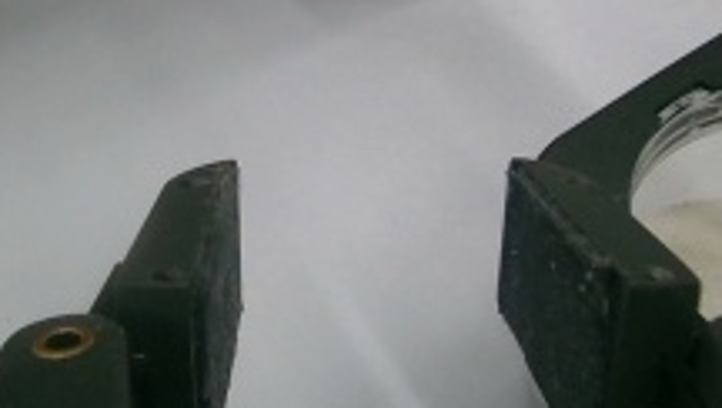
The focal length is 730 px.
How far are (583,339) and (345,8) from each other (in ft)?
0.724

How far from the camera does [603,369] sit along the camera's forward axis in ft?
0.248

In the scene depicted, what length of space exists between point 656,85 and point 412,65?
5.26 inches

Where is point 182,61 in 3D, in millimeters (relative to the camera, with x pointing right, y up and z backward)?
(-70, 56, -280)

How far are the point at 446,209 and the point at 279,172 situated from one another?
5.8 cm

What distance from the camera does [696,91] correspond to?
129 millimetres

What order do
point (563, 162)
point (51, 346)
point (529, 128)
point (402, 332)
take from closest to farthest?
point (51, 346), point (563, 162), point (402, 332), point (529, 128)

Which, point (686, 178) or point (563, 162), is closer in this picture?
point (563, 162)

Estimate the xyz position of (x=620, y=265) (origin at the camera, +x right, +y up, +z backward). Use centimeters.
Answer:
(2.6, -0.6, -7.5)

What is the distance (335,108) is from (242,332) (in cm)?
8.5

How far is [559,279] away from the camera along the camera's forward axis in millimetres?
86

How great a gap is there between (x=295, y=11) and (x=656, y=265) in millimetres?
230

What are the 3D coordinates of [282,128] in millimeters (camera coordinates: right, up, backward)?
(-28, 26, -252)

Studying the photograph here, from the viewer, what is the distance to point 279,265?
0.223 m

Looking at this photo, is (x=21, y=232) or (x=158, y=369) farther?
(x=21, y=232)

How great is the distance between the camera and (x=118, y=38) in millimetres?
296

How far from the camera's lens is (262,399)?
20.1 cm

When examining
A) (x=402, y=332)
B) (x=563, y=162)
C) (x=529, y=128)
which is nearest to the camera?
(x=563, y=162)

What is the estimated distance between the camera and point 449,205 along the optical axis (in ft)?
0.730

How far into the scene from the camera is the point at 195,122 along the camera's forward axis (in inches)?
10.30

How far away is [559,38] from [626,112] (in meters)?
0.130

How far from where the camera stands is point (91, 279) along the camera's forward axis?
234mm

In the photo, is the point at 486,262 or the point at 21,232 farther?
the point at 21,232
